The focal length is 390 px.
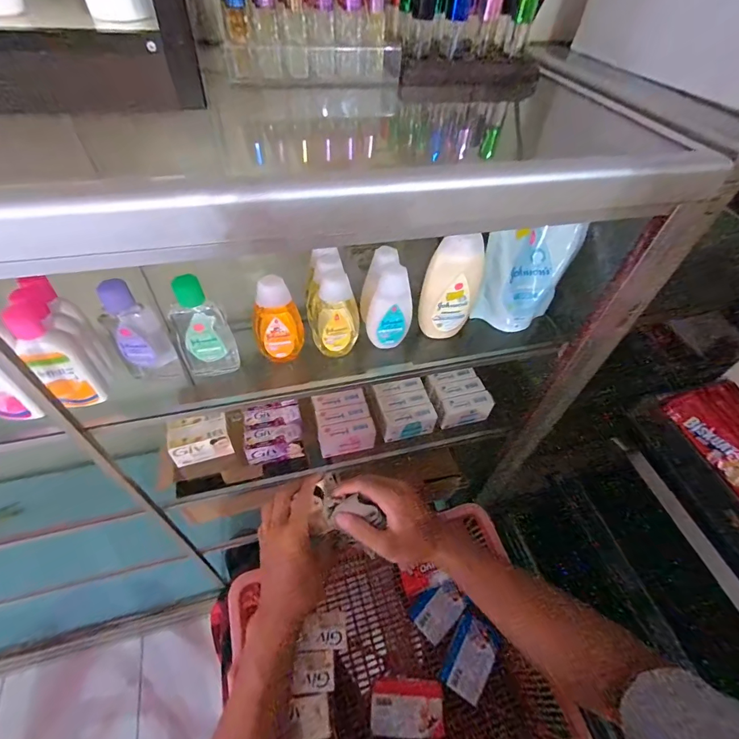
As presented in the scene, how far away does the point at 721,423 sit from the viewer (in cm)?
54.3

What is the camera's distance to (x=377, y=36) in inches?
16.21

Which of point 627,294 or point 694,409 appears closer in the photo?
point 627,294

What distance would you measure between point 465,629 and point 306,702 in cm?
21.5

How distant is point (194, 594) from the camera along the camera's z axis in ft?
3.53

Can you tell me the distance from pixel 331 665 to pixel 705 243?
2.040ft

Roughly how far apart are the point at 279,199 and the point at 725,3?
25.35 inches

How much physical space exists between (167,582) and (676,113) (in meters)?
1.39

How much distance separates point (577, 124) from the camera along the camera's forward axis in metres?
0.49

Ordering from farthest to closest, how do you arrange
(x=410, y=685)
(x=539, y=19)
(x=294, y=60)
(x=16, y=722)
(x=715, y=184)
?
(x=16, y=722) > (x=539, y=19) > (x=410, y=685) > (x=294, y=60) > (x=715, y=184)

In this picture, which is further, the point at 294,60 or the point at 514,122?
the point at 514,122

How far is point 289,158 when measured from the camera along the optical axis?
0.48m

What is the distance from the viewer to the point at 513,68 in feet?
1.50

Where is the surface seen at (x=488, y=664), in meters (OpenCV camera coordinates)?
(0.147, 0.365, 0.478)

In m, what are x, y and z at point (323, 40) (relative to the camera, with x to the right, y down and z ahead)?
(-0.048, -0.344, 0.404)

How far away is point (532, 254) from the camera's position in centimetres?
50.3

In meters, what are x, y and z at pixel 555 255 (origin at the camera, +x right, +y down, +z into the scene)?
(0.242, -0.148, 0.502)

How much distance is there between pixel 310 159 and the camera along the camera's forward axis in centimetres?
48.7

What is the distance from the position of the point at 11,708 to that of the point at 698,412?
1512 mm

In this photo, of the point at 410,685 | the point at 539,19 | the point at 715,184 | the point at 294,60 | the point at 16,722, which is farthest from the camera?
the point at 16,722

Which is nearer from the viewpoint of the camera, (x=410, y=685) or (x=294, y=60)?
(x=294, y=60)

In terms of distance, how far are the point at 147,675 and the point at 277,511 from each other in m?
0.90

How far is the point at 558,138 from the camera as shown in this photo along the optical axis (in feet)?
1.91
